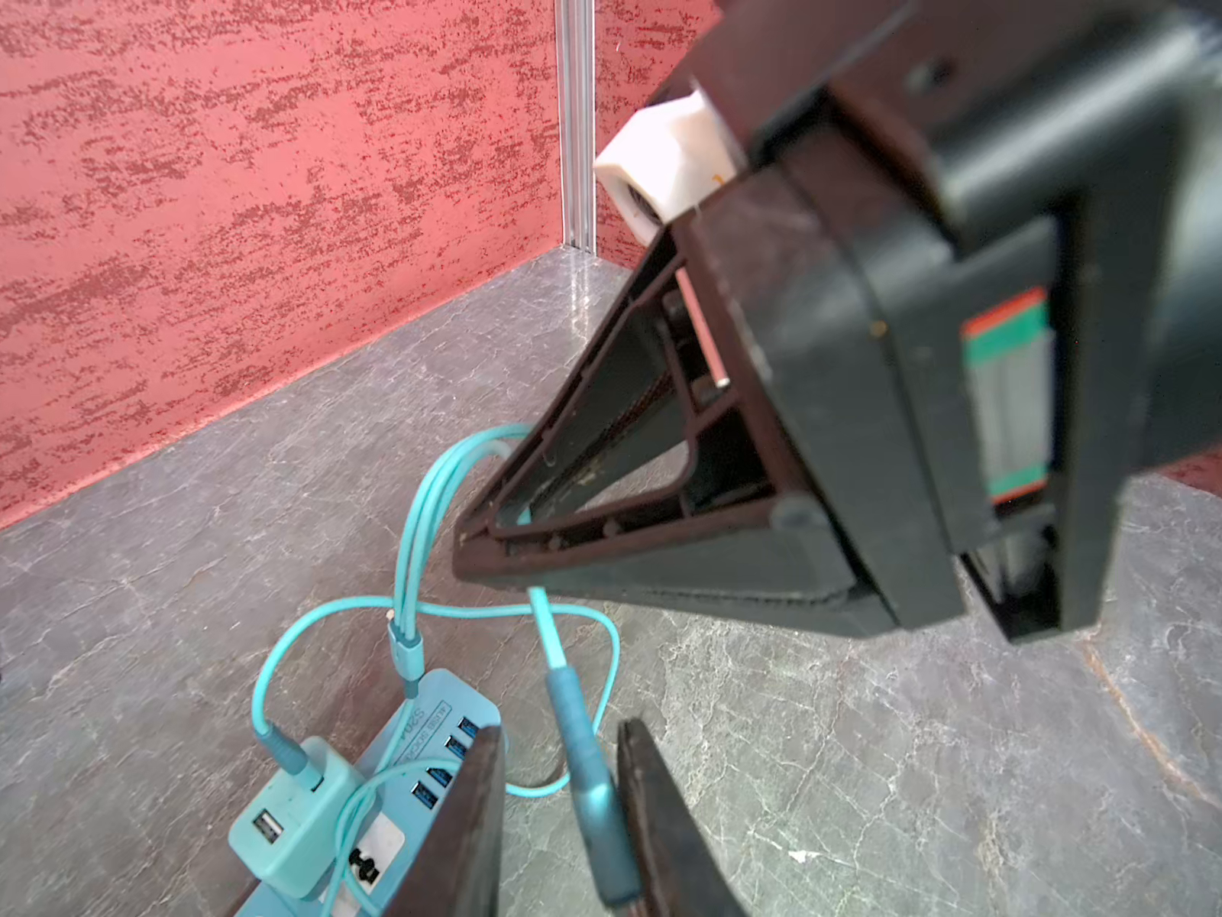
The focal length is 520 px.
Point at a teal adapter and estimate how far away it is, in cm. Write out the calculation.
Position in the image: (284, 826)
Edges: (264, 786), (333, 845)
Size in pixels = √((333 - 264)² + (845 - 786)²) = 91 px
Physical size ≈ 3.3 cm
Depth = focal length · physical size / size in pixels = 520 · 3.3 / 91 = 18.9 cm
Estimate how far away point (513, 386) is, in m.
0.485
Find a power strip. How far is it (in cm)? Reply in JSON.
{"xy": [452, 711], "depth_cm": 25.4}
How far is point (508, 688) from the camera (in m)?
0.292
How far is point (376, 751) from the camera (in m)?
0.243
